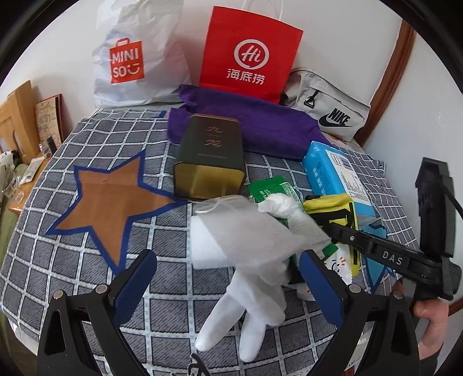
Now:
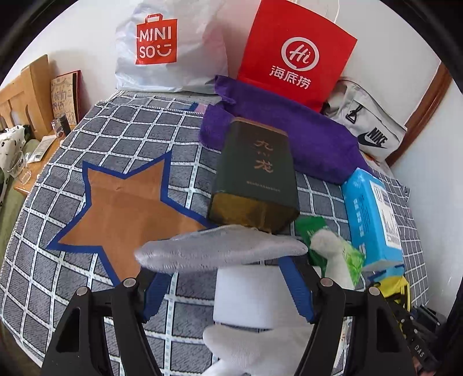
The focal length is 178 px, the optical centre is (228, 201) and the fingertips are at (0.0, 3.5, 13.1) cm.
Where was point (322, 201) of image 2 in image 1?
[281, 174]
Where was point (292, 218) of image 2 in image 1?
[243, 181]
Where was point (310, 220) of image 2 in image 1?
[263, 183]
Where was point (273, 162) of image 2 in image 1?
[221, 140]
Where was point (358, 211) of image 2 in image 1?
[318, 178]
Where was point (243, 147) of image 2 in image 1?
[197, 133]
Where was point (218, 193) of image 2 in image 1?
[175, 165]
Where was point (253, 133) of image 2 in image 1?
[206, 123]
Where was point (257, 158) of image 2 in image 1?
[208, 139]
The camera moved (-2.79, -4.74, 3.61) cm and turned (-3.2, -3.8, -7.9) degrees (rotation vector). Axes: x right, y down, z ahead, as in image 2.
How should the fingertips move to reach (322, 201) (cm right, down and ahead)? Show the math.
Same point in image 1: (281, 174)
Lens distortion: large, but it mostly cancels out here
Without the rotation = (281, 174) rotated by (3.2, 3.8, 7.9) degrees = (299, 172)
Parallax in y = 172 - 201 = -29 px
Pixels from centre = 172 - 201 = -29 px
Depth = (focal length * move down - pixels from centre * move ahead) / parallax = (178 * (-4.74) - (-29) * 3.61) / (-29) = (-843.72 - (-104.69)) / (-29) = -739.03 / (-29) = 25.5 cm
Right of the camera: about 14.8 cm
Down from the camera: about 0.0 cm
From the fingertips = (right, down, depth) - fingertips = (14.8, 0.0, 25.5) - (0.0, 3.5, 13.1) = (14.8, -3.5, 12.4) cm
If I closed now, would that point be between the fingertips? no
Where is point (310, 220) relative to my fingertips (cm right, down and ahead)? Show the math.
Same point in image 1: (263, 183)
Lens distortion: small
Without the rotation = (263, 183) rotated by (3.2, 3.8, 7.9) degrees = (279, 178)
Parallax in y = 178 - 220 = -42 px
Pixels from centre = 178 - 201 = -23 px
Depth = (focal length * move down - pixels from centre * move ahead) / parallax = (178 * (-4.74) - (-23) * 3.61) / (-42) = (-843.72 - (-83.03)) / (-42) = -760.69 / (-42) = 18.1 cm
Right of the camera: about 9.0 cm
Down from the camera: about 2.2 cm
From the fingertips = (right, down, depth) - fingertips = (9.0, 2.2, 18.1) - (0.0, 3.5, 13.1) = (9.0, -1.3, 5.0) cm
If I closed now, would that point be between the fingertips? no
